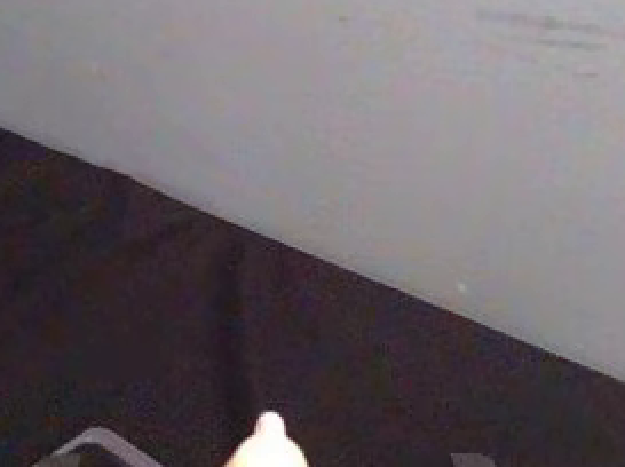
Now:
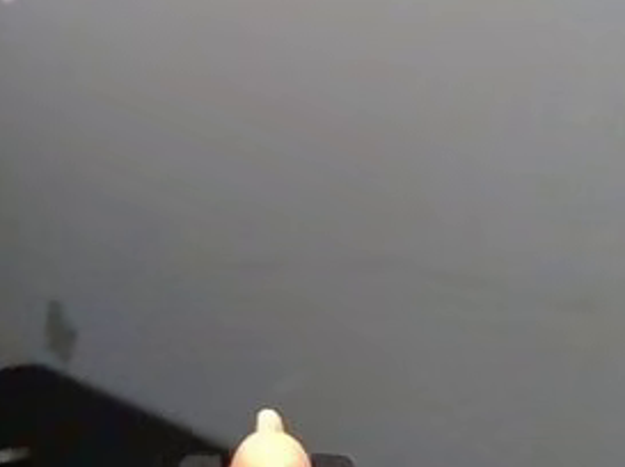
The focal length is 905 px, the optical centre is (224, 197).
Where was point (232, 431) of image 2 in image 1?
[22, 116]
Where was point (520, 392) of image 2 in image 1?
[308, 57]
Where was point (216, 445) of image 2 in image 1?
[5, 130]
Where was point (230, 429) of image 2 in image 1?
[20, 114]
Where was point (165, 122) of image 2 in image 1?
out of view
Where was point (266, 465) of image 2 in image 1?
moved
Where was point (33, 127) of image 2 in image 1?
out of view
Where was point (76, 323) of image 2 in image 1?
out of view
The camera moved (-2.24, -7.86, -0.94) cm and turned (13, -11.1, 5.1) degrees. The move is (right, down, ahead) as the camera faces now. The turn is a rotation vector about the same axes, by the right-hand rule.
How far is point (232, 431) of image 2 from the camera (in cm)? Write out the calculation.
Same point in image 1: (22, 116)
Lens distortion: small
Corrected for the turn = (22, 116) rotated by (-13, 11.1, -5.1) degrees = (203, 332)
Disparity in y = 332 - 431 = -99 px
Pixels from centre = 332 - 197 = 135 px
Depth = (focal length · move down - pixels from centre · move ahead) / disparity = (905 · (-7.86) - 135 · (-0.94)) / (-99) = (-7113.3 - (-126.9)) / (-99) = -6986.4 / (-99) = 70.6 cm
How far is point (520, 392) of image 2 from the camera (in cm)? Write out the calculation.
Same point in image 1: (308, 57)
Lens distortion: small
Corrected for the turn = (308, 57) rotated by (-13, 11.1, -5.1) degrees = (485, 247)
Disparity in y = 247 - 392 = -145 px
Pixels from centre = 247 - 197 = 50 px
Depth = (focal length · move down - pixels from centre · move ahead) / disparity = (905 · (-7.86) - 50 · (-0.94)) / (-145) = (-7113.3 - (-47)) / (-145) = -7066.3 / (-145) = 48.7 cm
